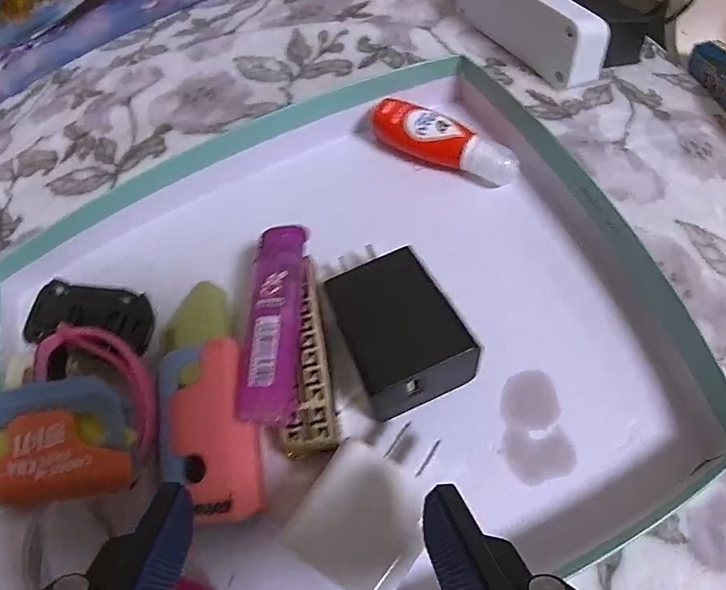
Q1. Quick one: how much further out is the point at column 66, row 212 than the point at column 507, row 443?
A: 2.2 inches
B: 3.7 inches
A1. B: 3.7 inches

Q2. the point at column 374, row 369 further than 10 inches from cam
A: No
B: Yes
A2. A: No

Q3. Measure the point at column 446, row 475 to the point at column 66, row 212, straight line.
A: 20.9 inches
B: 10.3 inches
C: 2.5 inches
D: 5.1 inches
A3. B: 10.3 inches

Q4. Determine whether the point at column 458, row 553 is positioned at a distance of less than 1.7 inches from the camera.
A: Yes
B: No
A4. B: No

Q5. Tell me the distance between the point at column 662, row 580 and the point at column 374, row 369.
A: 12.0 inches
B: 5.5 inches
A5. B: 5.5 inches

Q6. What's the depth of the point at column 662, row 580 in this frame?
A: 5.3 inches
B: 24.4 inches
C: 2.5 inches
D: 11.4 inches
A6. A: 5.3 inches

